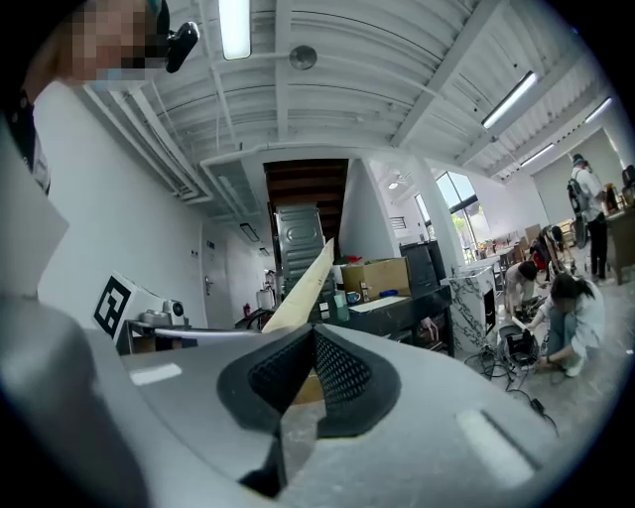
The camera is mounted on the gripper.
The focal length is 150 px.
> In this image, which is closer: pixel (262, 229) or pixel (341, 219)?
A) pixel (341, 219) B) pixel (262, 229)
A
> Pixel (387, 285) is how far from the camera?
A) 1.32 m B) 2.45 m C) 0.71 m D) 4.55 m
A
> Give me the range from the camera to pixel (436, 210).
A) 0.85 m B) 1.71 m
B
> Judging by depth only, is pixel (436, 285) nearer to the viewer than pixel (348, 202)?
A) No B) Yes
B
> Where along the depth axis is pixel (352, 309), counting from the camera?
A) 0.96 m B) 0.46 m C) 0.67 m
A
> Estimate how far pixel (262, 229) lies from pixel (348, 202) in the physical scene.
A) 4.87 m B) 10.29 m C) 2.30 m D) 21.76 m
C
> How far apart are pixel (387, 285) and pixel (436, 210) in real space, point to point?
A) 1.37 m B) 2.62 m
A
